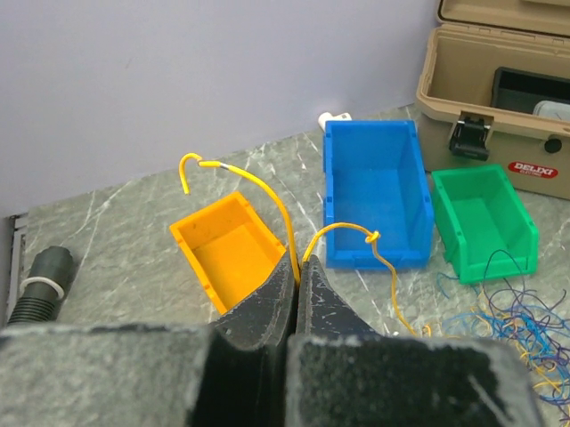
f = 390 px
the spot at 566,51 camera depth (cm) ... 63
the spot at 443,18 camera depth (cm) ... 69
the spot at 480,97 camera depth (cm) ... 75
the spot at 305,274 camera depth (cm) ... 12
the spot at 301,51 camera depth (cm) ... 68
